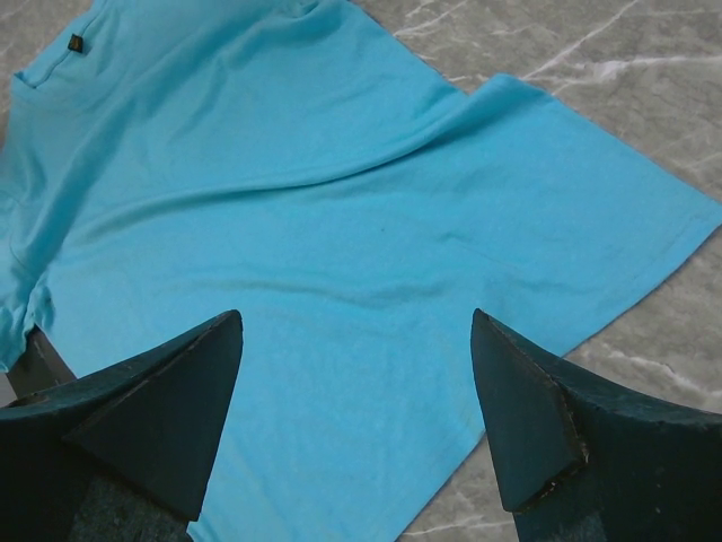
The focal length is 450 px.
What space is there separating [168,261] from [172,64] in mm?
185

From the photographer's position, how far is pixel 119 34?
440 millimetres

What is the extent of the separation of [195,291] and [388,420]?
0.196m

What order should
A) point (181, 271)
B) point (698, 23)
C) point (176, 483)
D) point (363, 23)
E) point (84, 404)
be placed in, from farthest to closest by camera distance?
point (181, 271)
point (363, 23)
point (698, 23)
point (176, 483)
point (84, 404)

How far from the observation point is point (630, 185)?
0.264m

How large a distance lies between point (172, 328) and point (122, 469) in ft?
1.084

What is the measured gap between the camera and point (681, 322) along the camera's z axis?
250mm

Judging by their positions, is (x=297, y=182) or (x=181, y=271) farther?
(x=181, y=271)

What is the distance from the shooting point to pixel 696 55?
0.259 m

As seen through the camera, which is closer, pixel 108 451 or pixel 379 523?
pixel 108 451

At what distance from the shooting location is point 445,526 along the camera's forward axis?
28.6 cm

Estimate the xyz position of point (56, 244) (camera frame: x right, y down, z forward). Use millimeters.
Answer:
(-316, -24, 444)

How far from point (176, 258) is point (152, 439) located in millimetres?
326

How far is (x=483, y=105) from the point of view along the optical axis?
28.7cm

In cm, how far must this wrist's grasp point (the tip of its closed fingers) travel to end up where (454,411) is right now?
17.0

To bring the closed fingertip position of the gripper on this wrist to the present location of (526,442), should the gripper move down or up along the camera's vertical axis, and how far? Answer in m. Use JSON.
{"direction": "down", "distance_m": 0.019}

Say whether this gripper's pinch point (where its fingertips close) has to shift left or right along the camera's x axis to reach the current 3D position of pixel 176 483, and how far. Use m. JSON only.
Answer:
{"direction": "left", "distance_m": 0.039}

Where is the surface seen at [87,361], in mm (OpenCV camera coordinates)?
(-266, 88, 414)

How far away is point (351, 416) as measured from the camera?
1.030 feet

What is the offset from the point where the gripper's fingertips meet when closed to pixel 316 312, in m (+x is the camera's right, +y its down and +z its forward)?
(-0.034, 0.014, 0.183)

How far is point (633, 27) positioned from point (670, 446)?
1.016 feet

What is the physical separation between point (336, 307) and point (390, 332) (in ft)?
0.149

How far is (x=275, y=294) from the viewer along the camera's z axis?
13.67 inches

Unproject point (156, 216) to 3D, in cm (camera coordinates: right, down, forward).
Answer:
(-19.4, -4.7, 40.1)

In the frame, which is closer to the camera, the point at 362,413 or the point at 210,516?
the point at 362,413

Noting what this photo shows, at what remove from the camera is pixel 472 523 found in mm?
280

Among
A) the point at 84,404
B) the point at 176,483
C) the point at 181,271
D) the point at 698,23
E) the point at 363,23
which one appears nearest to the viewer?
the point at 84,404
